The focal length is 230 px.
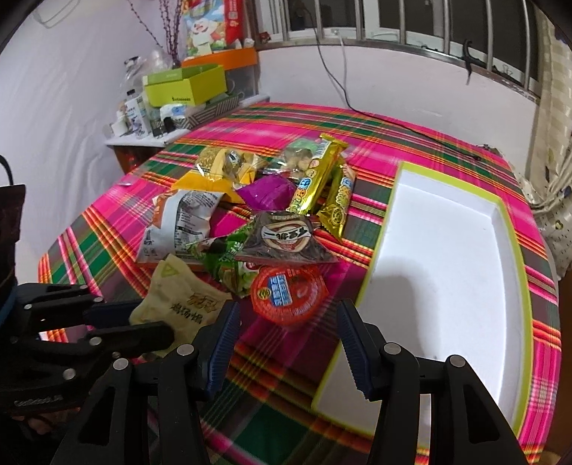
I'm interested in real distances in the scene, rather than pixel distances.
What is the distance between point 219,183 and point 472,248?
0.289m

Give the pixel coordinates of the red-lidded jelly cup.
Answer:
[287, 292]

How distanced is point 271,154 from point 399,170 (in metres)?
0.205

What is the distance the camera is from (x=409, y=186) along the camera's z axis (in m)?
0.262

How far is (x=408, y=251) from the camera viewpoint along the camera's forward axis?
194mm

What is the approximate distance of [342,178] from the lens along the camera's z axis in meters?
0.250

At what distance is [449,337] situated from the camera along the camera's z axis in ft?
0.427

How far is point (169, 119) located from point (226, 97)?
19.9cm

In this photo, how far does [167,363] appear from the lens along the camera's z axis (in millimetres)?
63

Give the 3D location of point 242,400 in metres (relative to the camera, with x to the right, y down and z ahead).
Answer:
(-0.030, 0.113, 0.122)

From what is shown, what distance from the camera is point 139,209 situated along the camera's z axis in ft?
0.974

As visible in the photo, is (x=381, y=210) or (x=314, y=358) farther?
(x=381, y=210)

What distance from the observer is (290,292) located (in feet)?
0.449

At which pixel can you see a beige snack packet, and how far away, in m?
(184, 303), 0.131 m

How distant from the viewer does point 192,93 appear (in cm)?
52.9

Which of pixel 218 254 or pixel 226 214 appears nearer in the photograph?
pixel 218 254

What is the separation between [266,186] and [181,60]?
3.121ft

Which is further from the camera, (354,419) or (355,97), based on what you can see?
(355,97)

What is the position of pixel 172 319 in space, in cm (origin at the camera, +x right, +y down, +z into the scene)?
(-7.0, 5.3, 12.2)
